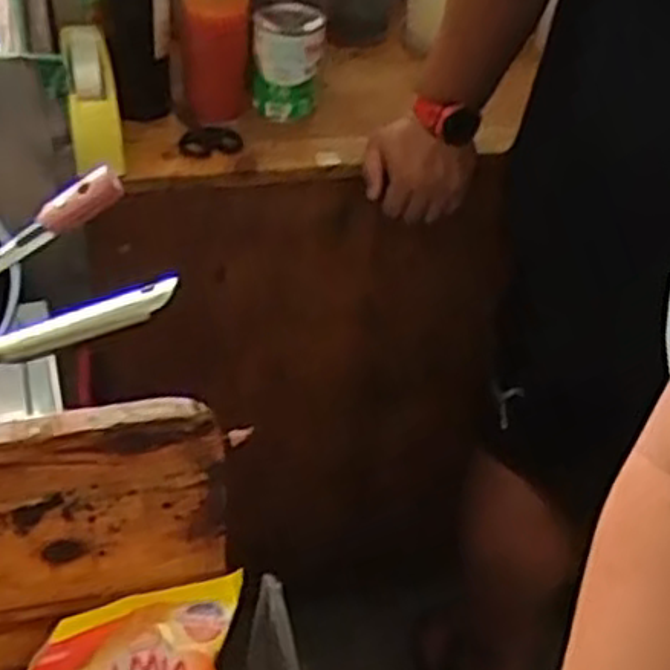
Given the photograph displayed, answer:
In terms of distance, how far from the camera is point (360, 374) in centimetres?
117.5

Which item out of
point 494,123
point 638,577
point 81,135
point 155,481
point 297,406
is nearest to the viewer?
point 638,577

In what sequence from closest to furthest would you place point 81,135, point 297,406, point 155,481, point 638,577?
1. point 638,577
2. point 155,481
3. point 81,135
4. point 297,406

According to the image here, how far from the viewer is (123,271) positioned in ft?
3.28

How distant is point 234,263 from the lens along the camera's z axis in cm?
104.6

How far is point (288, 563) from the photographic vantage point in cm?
124.3

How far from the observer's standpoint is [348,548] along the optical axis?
1.27 metres

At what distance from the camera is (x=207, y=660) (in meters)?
0.57

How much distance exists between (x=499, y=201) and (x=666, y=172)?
0.686 feet

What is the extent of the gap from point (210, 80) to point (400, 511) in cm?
57.9

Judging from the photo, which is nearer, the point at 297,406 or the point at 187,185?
the point at 187,185

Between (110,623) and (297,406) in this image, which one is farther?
(297,406)

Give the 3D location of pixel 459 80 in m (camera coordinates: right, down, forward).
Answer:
(0.120, -0.246, 0.982)

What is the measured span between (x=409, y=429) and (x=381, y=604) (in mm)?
258

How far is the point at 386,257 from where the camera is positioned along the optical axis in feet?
3.64

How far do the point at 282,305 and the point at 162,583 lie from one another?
0.56 meters

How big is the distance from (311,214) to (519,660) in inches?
27.77

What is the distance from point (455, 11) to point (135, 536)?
2.002 feet

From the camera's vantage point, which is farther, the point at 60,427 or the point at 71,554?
the point at 71,554

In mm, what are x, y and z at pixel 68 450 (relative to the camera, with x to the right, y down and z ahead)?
(-129, 56, 470)

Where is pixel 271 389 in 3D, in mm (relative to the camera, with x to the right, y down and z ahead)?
(-73, 63, 1141)

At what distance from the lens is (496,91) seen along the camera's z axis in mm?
1015

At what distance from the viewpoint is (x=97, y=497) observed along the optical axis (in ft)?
1.63
